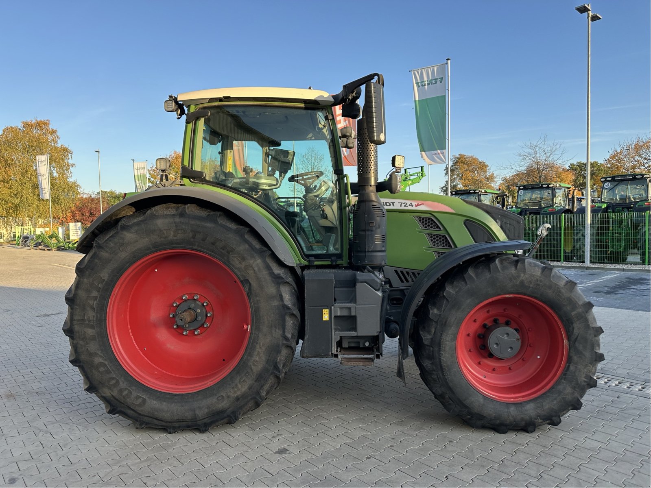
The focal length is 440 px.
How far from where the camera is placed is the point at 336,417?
3.33 m

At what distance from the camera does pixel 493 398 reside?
304 centimetres

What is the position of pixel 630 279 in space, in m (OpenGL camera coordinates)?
(7.58, -0.89, -10.91)

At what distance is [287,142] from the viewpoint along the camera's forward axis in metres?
3.44

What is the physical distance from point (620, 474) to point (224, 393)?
245 cm

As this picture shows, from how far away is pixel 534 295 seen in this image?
3.03 m

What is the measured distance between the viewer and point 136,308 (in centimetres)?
329

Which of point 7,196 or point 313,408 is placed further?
point 7,196

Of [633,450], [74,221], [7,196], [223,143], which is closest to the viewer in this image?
[633,450]

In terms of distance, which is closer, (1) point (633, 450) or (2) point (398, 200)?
(1) point (633, 450)

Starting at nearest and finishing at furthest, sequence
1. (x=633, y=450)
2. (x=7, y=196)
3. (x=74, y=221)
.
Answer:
1. (x=633, y=450)
2. (x=7, y=196)
3. (x=74, y=221)

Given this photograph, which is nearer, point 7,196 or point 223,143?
point 223,143

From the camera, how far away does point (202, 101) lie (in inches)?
133

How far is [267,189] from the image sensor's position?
3428mm

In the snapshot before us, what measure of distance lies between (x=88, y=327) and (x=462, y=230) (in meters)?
2.92

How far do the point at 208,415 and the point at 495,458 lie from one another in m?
1.87

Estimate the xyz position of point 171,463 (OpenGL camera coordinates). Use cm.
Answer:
(-94, -134, -268)

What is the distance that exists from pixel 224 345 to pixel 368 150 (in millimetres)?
1796

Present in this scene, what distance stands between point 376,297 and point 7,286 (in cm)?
1141

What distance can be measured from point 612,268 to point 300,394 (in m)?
12.7

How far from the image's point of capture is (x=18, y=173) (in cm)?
3494

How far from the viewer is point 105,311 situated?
120 inches

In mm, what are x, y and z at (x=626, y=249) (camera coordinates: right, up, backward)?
(9309, -182, -13555)
